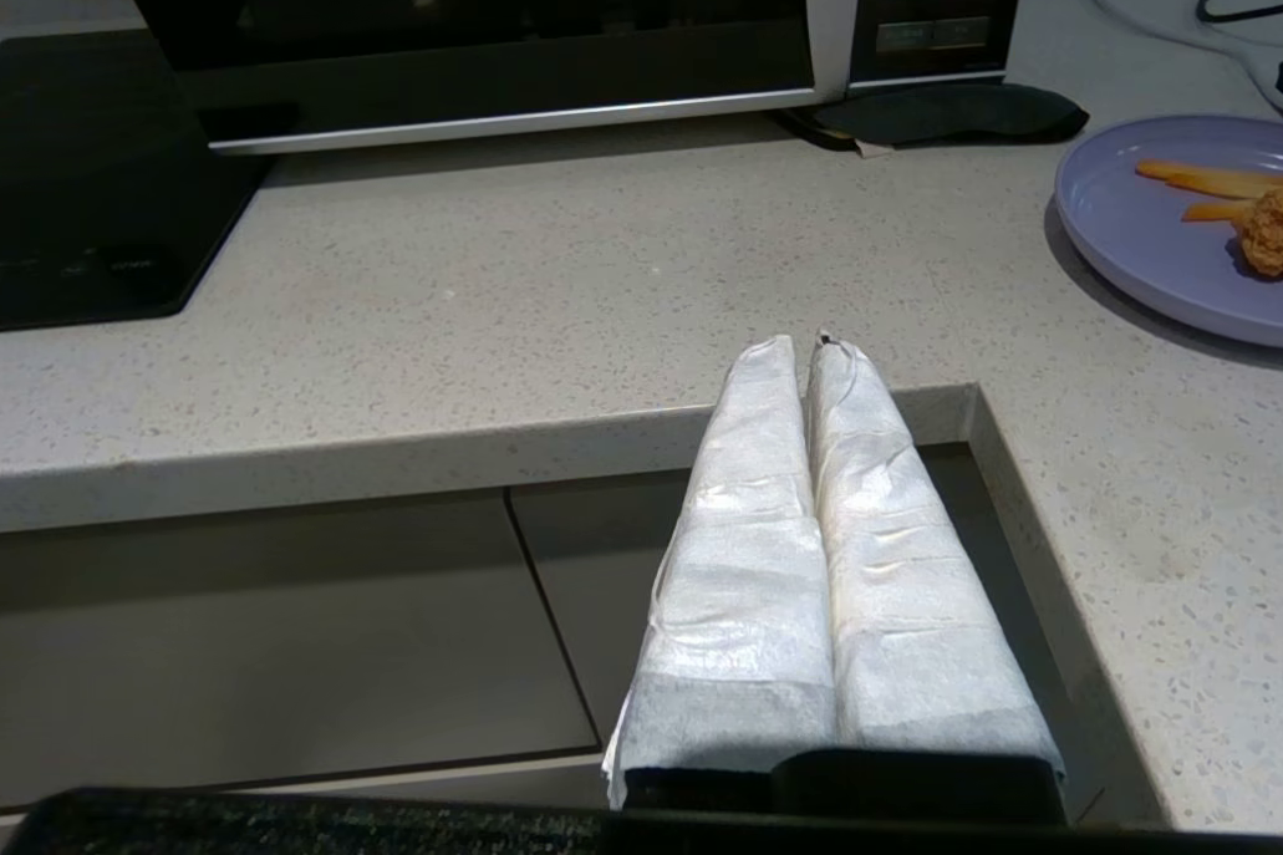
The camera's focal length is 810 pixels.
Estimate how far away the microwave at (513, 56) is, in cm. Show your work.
True size ≈ 46.8 cm
Edges: (166, 56), (1006, 56)
Size in the image = 1006 − 166 = 840 px
Distance from the camera = focal length × true size / size in the image = 810 × 46.8 / 840 = 45.1 cm
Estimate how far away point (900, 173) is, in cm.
44.1
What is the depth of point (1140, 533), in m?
0.295
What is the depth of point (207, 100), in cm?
44.1
